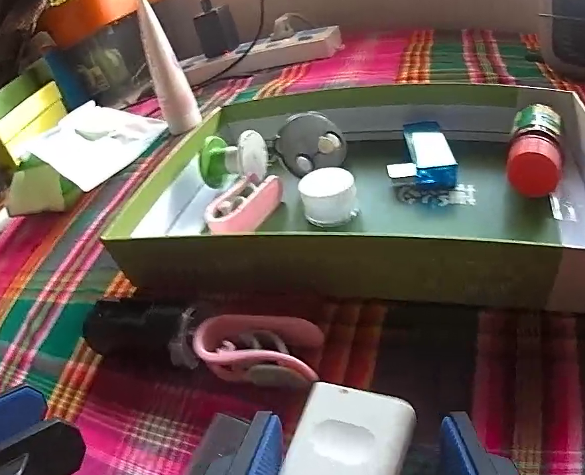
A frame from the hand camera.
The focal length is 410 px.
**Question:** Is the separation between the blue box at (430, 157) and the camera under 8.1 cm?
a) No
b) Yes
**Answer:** a

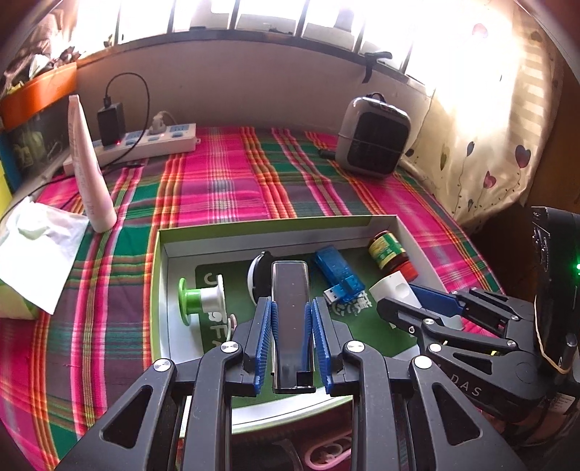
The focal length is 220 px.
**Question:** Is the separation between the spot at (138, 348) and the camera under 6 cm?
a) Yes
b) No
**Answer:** b

